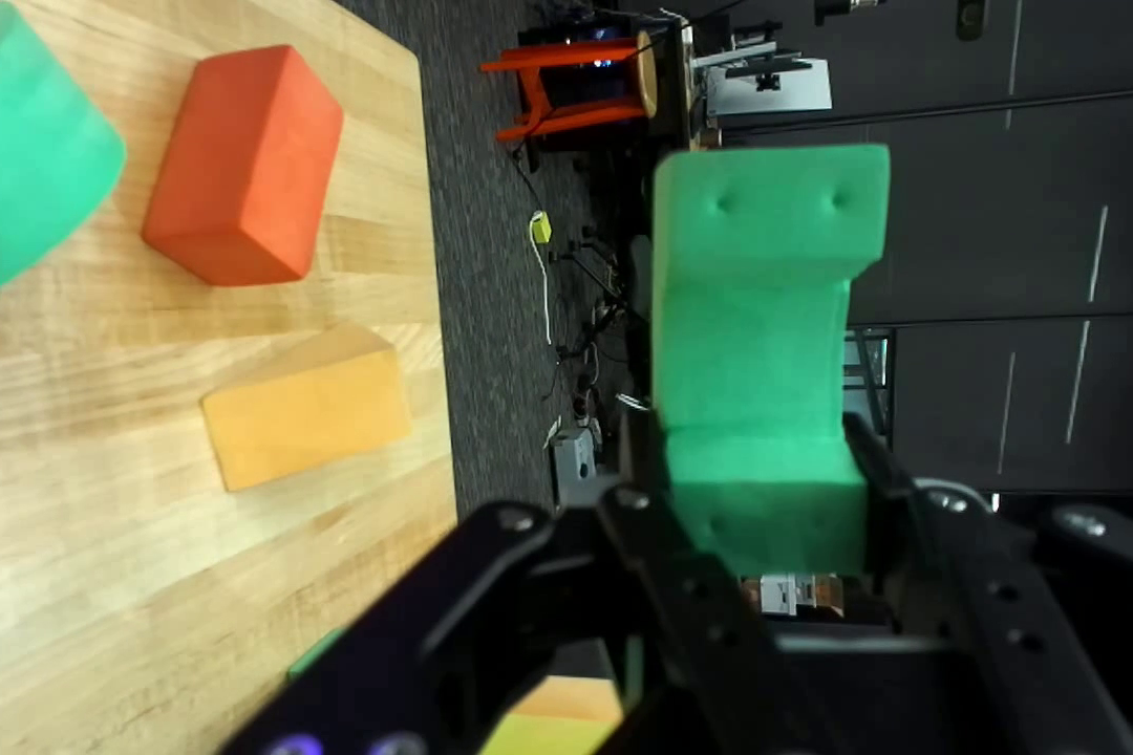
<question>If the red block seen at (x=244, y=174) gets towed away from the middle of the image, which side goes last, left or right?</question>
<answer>right</answer>
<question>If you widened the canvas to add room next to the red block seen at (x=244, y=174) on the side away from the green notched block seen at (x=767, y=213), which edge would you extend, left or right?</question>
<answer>left</answer>
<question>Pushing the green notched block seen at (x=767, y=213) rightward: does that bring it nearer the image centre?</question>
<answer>no</answer>
